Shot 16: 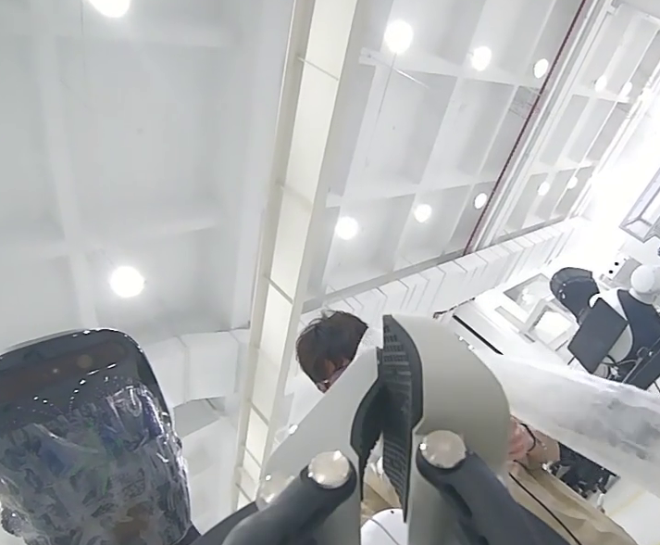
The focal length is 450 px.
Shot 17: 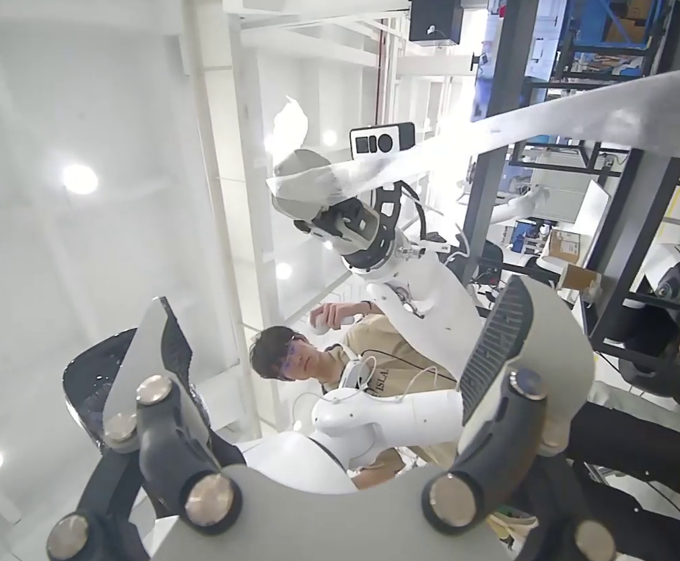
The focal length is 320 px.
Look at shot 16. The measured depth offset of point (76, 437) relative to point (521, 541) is 320 millimeters.
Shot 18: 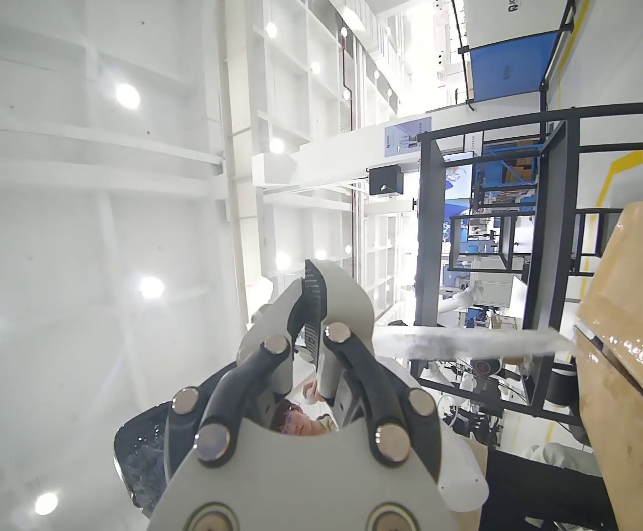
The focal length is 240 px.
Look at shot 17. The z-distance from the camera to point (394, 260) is 371 millimeters.
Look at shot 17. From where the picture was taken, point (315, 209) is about 271 millimeters away.
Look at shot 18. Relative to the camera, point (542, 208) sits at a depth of 754 millimeters.
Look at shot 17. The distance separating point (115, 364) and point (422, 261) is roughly 455 millimeters.
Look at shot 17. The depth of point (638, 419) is 853 millimeters.
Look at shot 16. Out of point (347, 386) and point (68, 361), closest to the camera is point (347, 386).
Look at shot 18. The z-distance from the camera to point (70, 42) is 2361 millimeters.
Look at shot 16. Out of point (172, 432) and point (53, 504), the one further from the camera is point (172, 432).
